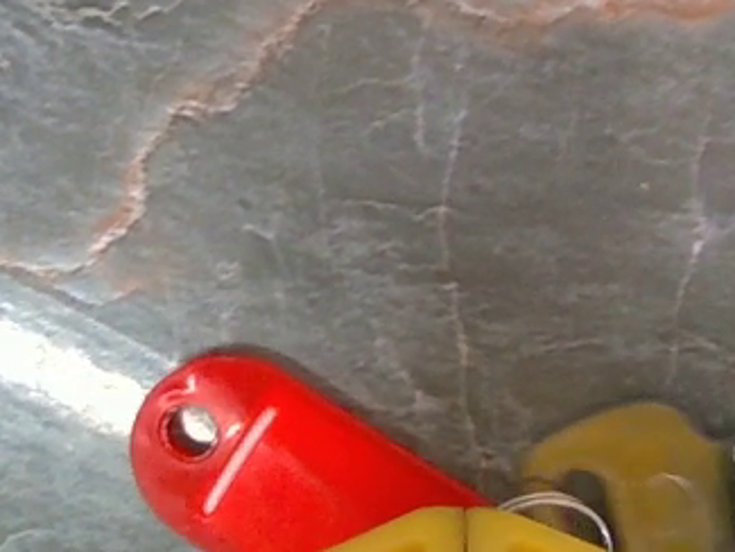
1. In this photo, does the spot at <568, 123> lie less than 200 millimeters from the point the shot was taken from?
yes
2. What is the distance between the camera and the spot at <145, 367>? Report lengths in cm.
It's about 10.0 centimeters away.
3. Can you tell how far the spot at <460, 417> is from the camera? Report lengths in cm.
9.7 centimeters.
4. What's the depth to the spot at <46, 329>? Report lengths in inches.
That's 4.0 inches.
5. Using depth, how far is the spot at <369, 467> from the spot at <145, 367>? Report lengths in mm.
My estimate is 27 millimeters.
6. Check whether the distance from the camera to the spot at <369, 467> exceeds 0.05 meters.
yes
